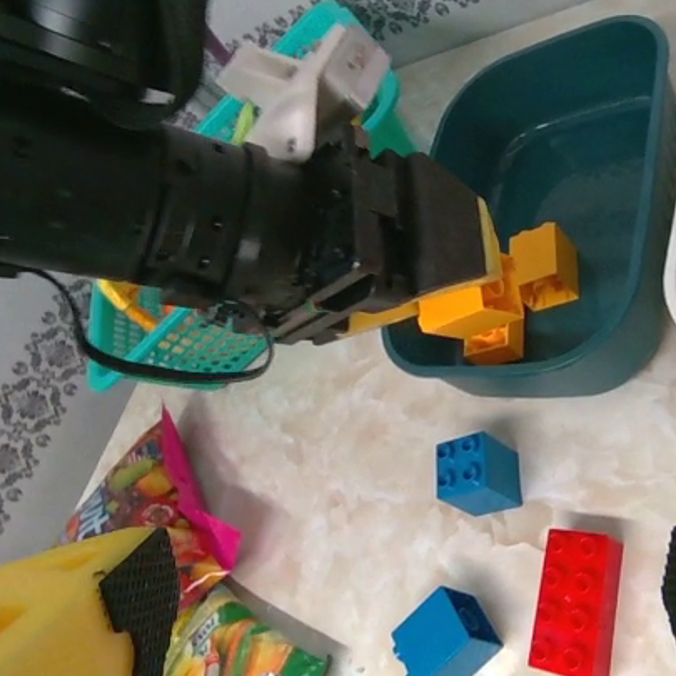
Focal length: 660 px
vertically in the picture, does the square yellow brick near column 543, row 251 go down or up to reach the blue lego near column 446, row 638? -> down
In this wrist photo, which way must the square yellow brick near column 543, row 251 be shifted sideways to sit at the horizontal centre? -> left
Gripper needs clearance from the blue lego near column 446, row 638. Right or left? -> left
